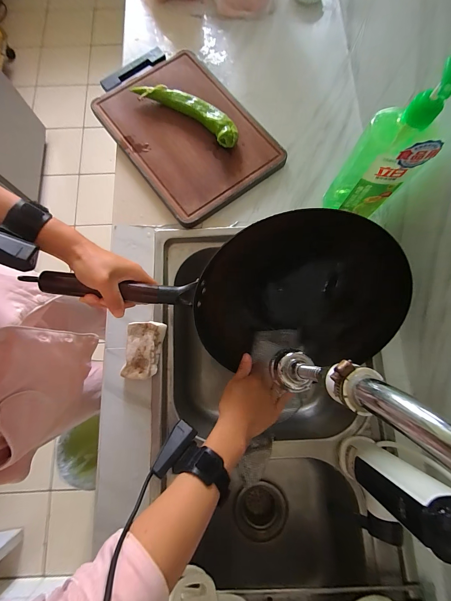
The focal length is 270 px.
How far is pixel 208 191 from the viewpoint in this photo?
20.41 inches

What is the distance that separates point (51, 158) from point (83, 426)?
55.48 inches

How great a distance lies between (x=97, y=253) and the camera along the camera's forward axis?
35.2cm

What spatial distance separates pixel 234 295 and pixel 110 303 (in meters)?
0.178

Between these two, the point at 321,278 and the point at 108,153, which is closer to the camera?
the point at 321,278

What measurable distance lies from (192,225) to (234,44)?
49.1 centimetres

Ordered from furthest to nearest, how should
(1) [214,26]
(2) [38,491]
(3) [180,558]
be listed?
(2) [38,491], (1) [214,26], (3) [180,558]

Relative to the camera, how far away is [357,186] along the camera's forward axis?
0.430 metres

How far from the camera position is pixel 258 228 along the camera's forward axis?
338mm

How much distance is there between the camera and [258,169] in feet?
1.762

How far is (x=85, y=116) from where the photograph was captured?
4.874 feet

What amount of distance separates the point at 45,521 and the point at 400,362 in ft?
4.743

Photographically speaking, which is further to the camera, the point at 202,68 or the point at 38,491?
the point at 38,491

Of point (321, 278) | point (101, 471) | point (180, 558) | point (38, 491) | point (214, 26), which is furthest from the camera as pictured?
point (38, 491)

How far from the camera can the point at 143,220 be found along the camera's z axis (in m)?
0.528

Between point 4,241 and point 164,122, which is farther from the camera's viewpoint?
point 164,122

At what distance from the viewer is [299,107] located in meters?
0.597

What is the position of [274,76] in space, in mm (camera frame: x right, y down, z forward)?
(114, -520, 619)

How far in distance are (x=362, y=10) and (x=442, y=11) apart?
0.409 m

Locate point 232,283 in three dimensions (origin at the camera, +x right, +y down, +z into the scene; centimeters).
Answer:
(1.0, -2.6, 40.5)

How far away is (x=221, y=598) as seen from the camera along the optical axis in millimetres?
375

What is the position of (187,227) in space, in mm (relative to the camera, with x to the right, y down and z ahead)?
(-73, -143, 520)

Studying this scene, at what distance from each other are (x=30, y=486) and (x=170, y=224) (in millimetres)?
1324
